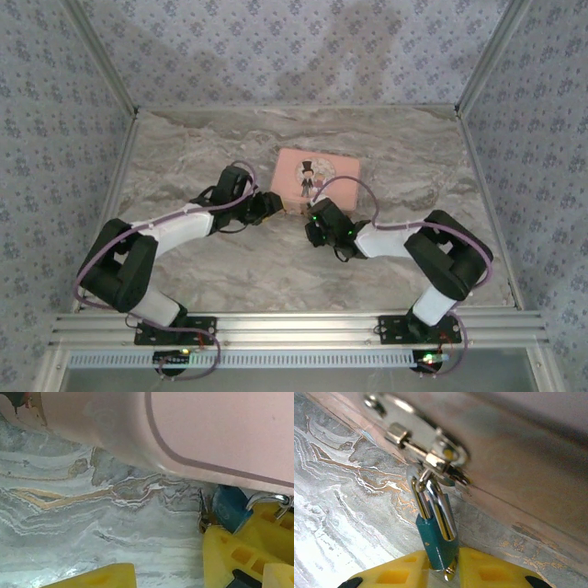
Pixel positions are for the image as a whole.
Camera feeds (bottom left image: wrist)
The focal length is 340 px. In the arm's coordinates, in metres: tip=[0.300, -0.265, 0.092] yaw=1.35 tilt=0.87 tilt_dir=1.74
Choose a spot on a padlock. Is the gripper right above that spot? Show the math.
Padlock: pixel (227, 508)
Spot straight below the gripper: (64, 518)
Error right in the picture ≈ 0.088 m
Error up in the picture ≈ -0.012 m (as if seen from straight overhead; perspective puts the point's pixel above the landing spot)
Picture right, in the arm's axes = (cos(yaw), sin(yaw)) = (cos(1.35), sin(1.35)) = (0.219, 0.976)
Picture up, in the arm's axes = (-sin(yaw), cos(yaw)) = (-0.976, 0.219)
Move = error right × picture right + error up × picture up = 0.088 × (0.219, 0.976) + (-0.012) × (-0.976, 0.219) = (0.031, 0.083) m
New position = tip + move = (0.300, -0.265) + (0.031, 0.083) = (0.331, -0.182) m
Length of the move = √(0.031² + 0.083²) = 0.089 m
Lined up (within 0.02 m)? 0.089 ≥ 0.02, so no
